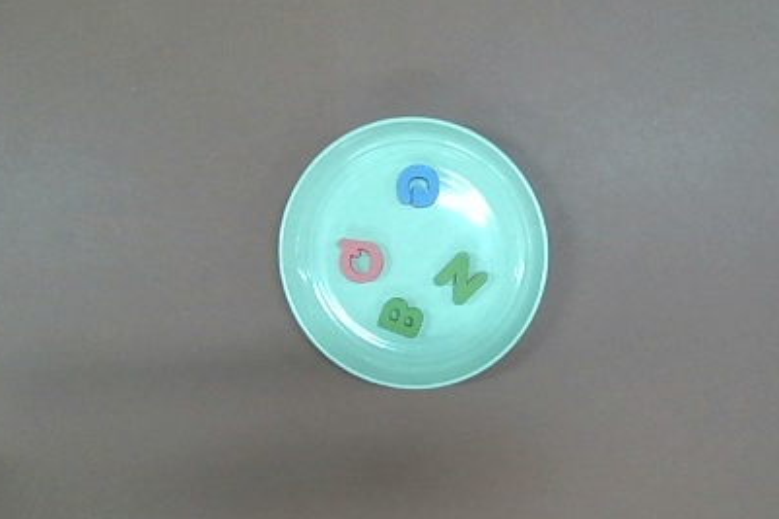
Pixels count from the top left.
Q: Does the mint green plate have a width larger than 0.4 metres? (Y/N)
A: N
